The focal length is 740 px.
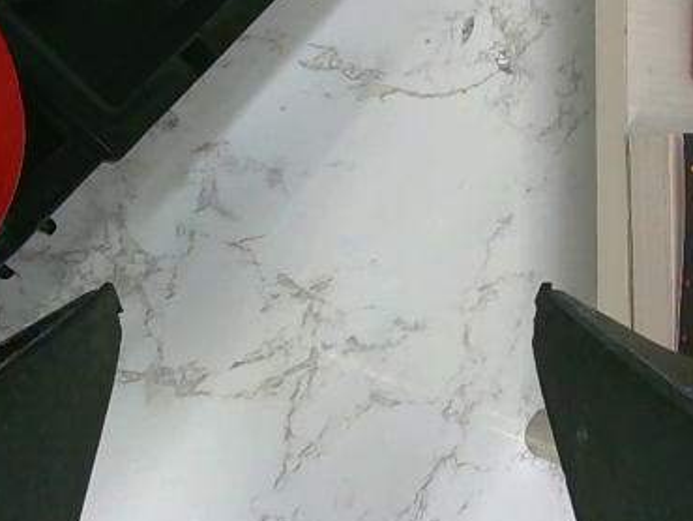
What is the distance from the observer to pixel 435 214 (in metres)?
0.329

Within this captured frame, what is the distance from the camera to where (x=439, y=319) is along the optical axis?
33.5 centimetres

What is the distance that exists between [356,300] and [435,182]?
6.5 centimetres

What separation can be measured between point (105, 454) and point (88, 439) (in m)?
0.140

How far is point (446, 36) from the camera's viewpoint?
0.326 metres

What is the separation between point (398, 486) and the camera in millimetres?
330

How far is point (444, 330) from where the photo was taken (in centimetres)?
33.7

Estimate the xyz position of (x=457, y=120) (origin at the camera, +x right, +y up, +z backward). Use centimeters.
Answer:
(5.1, 6.4, -33.3)

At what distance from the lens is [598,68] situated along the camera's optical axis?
0.305m

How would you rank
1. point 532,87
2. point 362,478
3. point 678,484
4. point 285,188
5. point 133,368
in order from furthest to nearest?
point 532,87 > point 362,478 > point 285,188 > point 133,368 > point 678,484

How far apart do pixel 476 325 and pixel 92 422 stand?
0.237 m

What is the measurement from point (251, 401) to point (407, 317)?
0.079 m

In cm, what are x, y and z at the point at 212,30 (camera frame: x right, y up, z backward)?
(-3.5, 5.9, -18.4)

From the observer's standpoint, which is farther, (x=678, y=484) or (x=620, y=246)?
(x=620, y=246)

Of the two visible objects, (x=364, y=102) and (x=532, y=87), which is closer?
(x=364, y=102)

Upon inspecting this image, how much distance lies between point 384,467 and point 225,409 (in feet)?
0.268

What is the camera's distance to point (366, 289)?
0.313 m

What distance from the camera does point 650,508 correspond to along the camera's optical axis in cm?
9.8

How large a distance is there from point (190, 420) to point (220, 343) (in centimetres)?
3.0

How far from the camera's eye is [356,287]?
0.311 m

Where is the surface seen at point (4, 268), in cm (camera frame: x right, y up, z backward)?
(-11.2, -0.3, -23.7)

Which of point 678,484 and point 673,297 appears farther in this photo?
point 673,297

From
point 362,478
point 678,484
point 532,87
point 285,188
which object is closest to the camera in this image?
point 678,484
